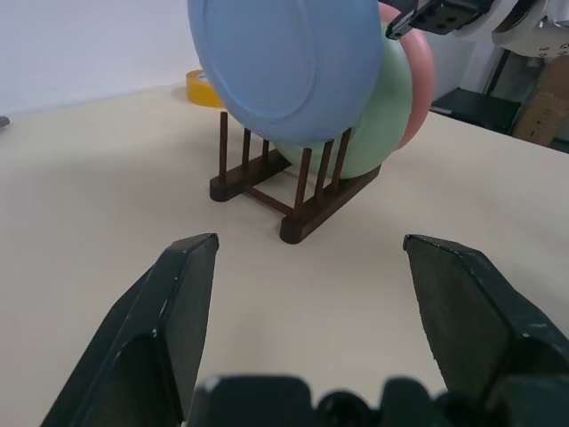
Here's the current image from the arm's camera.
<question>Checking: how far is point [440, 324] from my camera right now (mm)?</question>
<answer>82 millimeters</answer>
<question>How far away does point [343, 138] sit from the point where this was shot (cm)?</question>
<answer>32.9 centimeters</answer>
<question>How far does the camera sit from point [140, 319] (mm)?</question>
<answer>61 millimeters</answer>
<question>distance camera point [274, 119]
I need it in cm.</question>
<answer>29.4 centimeters</answer>
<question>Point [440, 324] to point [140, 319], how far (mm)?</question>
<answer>66 millimeters</answer>
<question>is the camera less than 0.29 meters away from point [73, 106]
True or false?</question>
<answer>false</answer>
